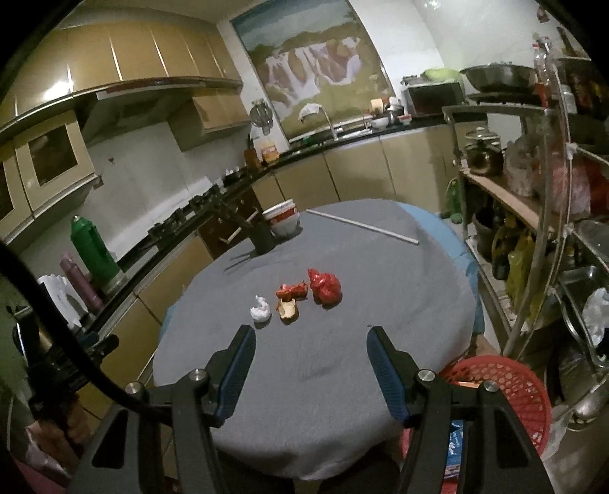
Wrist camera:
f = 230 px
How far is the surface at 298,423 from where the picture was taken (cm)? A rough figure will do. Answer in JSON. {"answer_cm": 27}
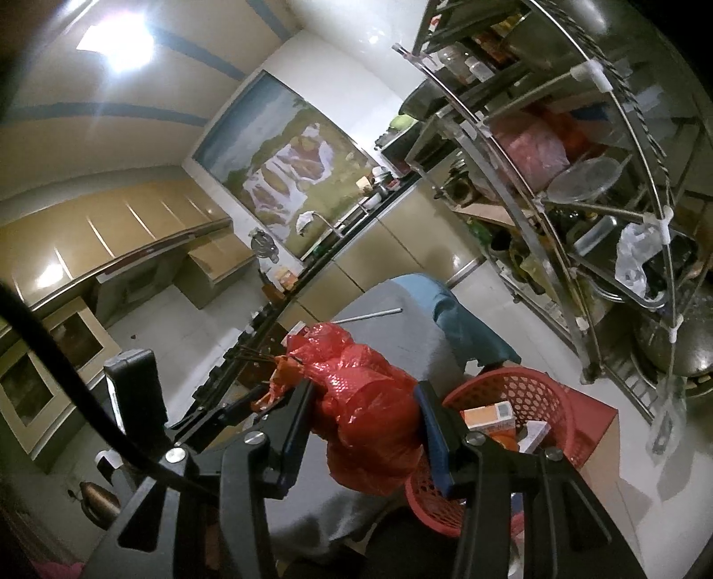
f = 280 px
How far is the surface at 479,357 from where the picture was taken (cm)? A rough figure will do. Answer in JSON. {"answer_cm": 51}
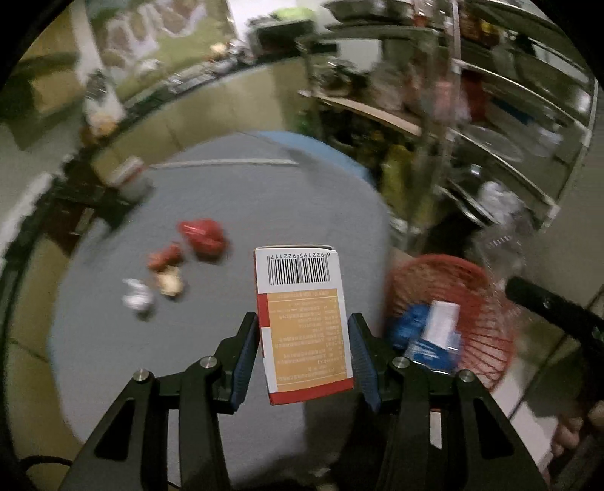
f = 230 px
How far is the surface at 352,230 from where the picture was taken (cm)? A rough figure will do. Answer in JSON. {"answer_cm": 31}
